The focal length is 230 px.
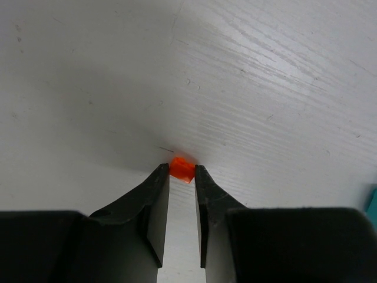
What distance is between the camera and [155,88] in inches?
5.15

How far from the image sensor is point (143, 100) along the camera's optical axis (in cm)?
13.3

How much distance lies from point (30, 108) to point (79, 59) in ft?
0.135

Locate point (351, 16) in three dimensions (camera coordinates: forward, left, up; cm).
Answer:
(12.3, -8.7, 6.9)

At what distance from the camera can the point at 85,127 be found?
13.6 centimetres

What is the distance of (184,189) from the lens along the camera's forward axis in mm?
159

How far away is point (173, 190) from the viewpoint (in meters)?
0.158

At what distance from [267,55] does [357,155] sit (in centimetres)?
9.8

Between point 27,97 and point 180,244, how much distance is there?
0.468ft

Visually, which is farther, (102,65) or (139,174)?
(139,174)

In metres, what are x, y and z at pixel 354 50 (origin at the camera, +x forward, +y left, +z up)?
(0.130, -0.094, 0.054)

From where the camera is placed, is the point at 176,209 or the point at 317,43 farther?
the point at 176,209

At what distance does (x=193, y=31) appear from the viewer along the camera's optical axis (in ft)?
0.396

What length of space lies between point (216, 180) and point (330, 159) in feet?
0.263

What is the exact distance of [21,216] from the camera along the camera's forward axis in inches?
1.32

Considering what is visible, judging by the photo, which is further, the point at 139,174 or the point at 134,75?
the point at 139,174

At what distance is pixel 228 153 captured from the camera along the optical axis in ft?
0.493
